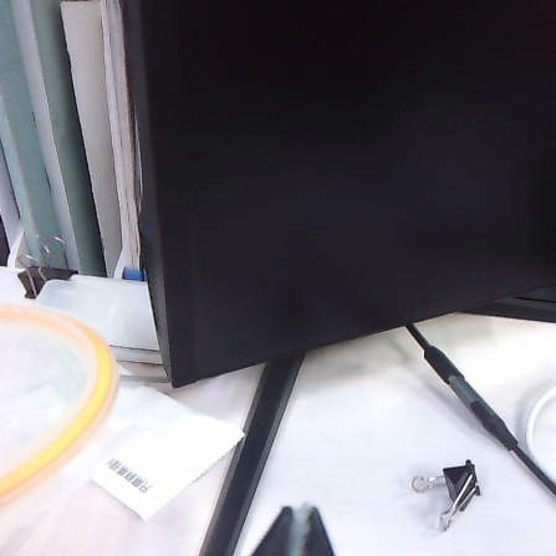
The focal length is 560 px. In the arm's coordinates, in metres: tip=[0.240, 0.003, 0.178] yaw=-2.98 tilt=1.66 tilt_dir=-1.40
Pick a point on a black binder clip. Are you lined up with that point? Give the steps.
Black binder clip: pixel (449, 478)
Where the gripper would land if lowered vertically: below the image
Gap right in the image ~ 0.071 m
Gap up in the image ~ 0.166 m
Image right, in the arm's axes = (cos(yaw), sin(yaw)) = (cos(-2.98), sin(-2.98)) = (-0.987, -0.161)
Image up, in the arm's axes = (-sin(yaw), cos(yaw)) = (0.161, -0.987)
Move = gap right * image right + gap up * image up = 0.071 * (-0.987, -0.161) + 0.166 * (0.161, -0.987) = (-0.043, -0.175) m
New position = tip + move = (0.240, 0.003) + (-0.043, -0.175) = (0.197, -0.172) m
Length of the move = sqrt((-0.043)**2 + (-0.175)**2) = 0.180 m
Lined up (within 0.02 m)? 0.180 >= 0.02, so no
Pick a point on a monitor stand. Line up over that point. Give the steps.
Monitor stand: pixel (246, 460)
Where the gripper would land if lowered vertically: below the image
Gap right in the image ~ -0.039 m
Gap up in the image ~ 0.181 m
Image right, in the arm's axes = (cos(yaw), sin(yaw)) = (cos(-2.98), sin(-2.98)) = (-0.987, -0.161)
Image up, in the arm's axes = (-sin(yaw), cos(yaw)) = (0.161, -0.987)
Move = gap right * image right + gap up * image up = -0.039 * (-0.987, -0.161) + 0.181 * (0.161, -0.987) = (0.068, -0.172) m
New position = tip + move = (0.240, 0.003) + (0.068, -0.172) = (0.308, -0.169) m
Length of the move = sqrt(0.068**2 + (-0.172)**2) = 0.185 m
Lined up before moving (within 0.02 m)? 0.185 >= 0.02, so no
